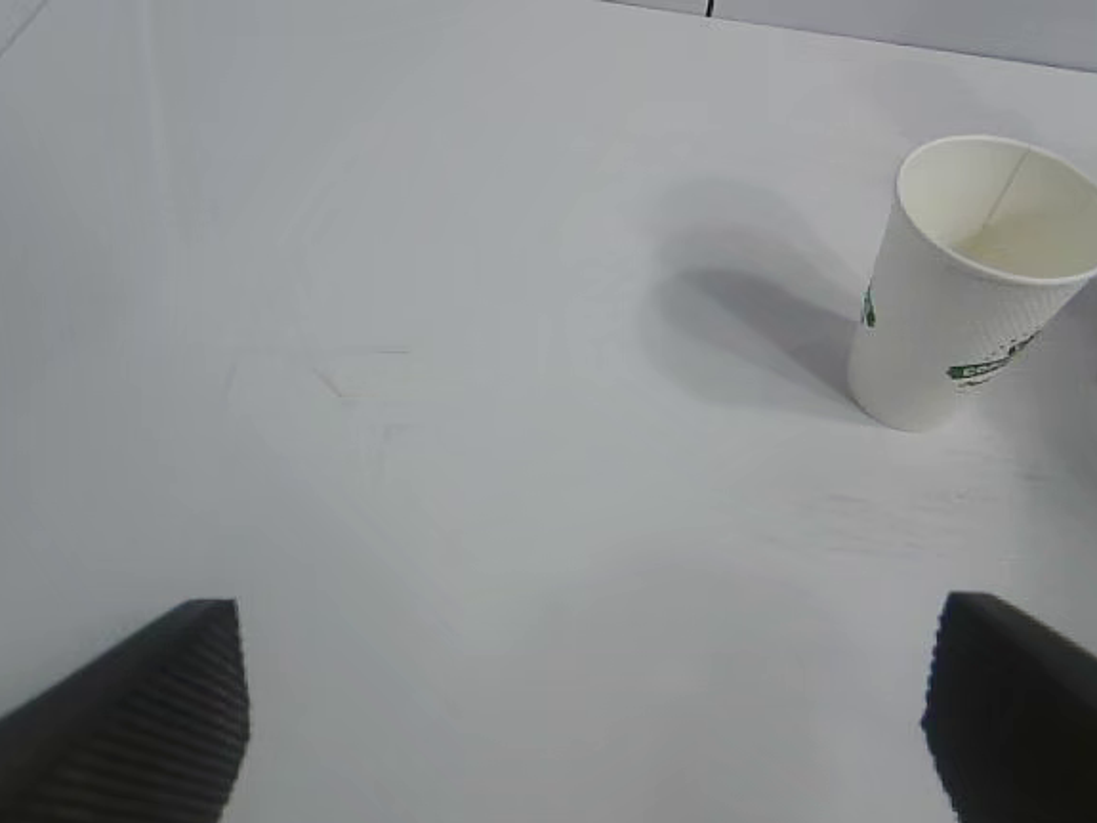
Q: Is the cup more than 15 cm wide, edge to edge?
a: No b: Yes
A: a
